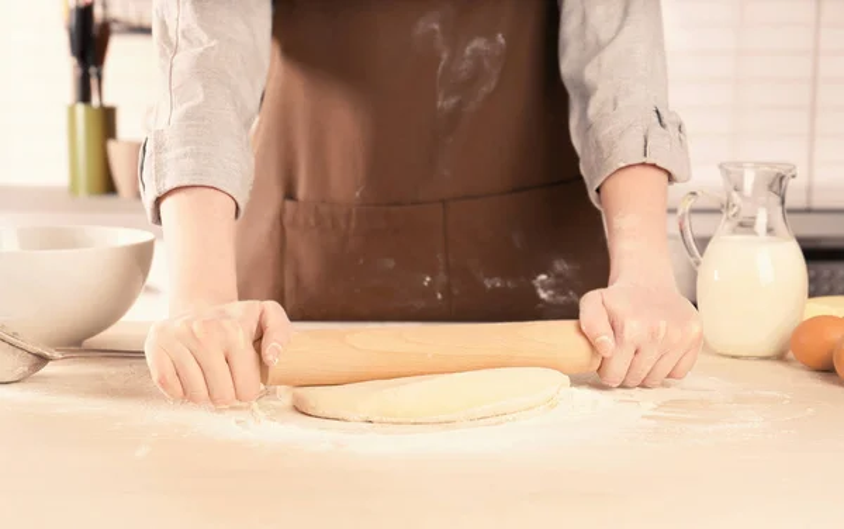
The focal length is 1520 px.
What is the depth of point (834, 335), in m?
1.247
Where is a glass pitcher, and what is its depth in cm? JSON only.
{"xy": [749, 263], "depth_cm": 129.3}
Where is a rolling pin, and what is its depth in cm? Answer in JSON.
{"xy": [428, 352], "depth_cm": 116.7}
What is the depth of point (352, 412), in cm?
110.6
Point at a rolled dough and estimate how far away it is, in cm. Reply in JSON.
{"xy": [433, 396], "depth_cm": 110.7}
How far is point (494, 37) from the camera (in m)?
1.598
